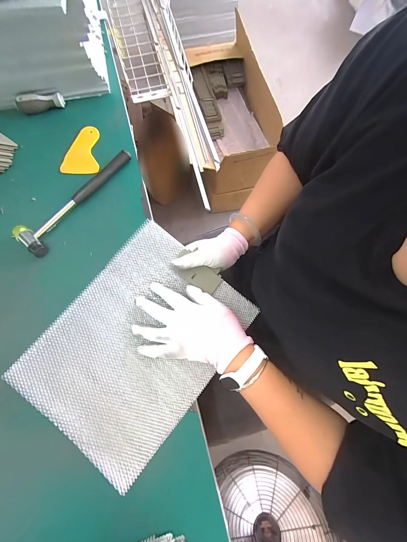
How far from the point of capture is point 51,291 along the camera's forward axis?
16.59 inches

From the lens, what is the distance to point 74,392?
0.35 meters

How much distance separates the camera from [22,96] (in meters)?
0.43

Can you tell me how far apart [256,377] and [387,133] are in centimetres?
28.9

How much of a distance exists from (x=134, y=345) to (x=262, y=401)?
0.21 meters

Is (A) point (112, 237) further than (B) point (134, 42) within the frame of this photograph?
No

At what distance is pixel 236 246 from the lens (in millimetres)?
393

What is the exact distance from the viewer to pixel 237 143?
0.93m

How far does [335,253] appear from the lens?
22.8cm

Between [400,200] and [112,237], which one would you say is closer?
[400,200]

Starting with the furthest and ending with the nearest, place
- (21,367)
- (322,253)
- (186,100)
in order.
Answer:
(186,100) → (21,367) → (322,253)

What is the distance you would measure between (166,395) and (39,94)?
0.60 m

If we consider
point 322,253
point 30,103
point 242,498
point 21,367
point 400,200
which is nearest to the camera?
point 400,200

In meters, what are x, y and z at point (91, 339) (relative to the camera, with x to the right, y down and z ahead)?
(-0.180, 0.110, 0.365)

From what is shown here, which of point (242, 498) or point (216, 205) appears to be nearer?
point (242, 498)

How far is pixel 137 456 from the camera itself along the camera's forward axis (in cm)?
32.7

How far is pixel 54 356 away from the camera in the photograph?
14.00 inches

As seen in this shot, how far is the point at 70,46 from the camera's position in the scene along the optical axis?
373mm

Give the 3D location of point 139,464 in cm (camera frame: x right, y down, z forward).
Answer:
(-9.1, 27.6, 32.4)

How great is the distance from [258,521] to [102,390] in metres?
0.76

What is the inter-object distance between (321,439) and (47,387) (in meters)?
0.39

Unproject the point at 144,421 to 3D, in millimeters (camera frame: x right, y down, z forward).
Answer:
(-89, 227, 342)

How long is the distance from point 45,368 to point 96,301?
0.402ft
